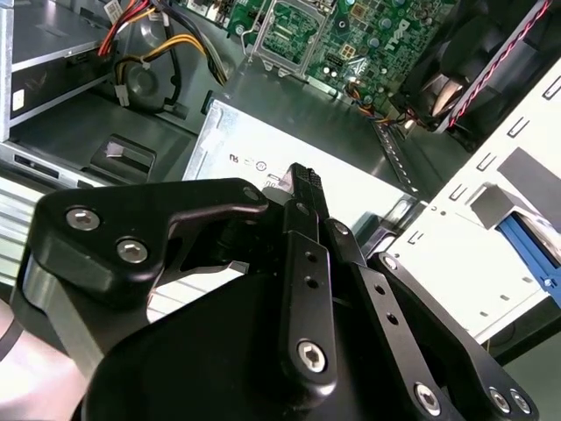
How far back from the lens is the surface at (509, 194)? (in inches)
14.4
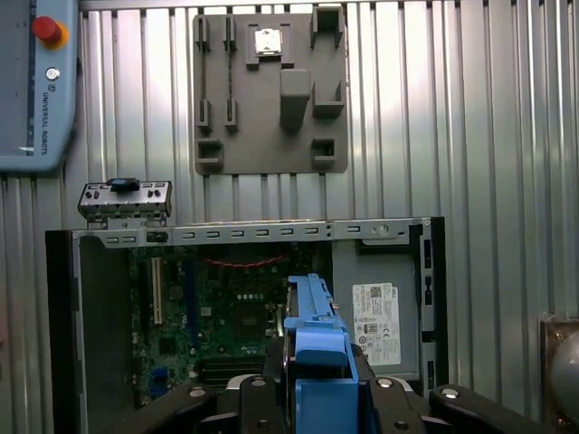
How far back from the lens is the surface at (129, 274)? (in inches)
18.6
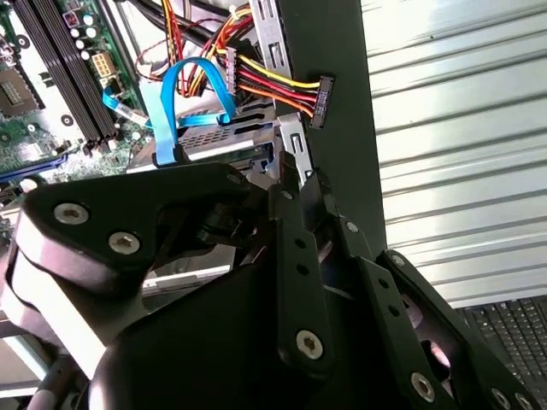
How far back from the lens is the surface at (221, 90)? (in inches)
8.9
